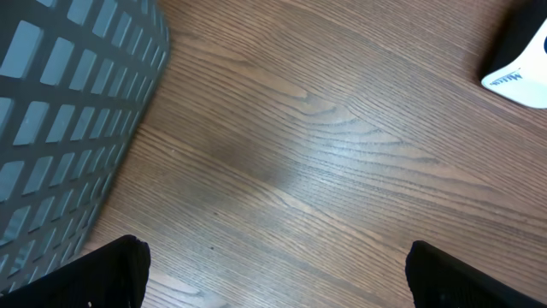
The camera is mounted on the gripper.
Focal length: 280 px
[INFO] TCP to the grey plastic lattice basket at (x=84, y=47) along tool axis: 10.6 cm.
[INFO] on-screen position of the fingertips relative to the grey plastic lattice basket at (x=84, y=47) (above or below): Below.
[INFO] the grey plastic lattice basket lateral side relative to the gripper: Left.
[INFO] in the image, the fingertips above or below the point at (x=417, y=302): Above.
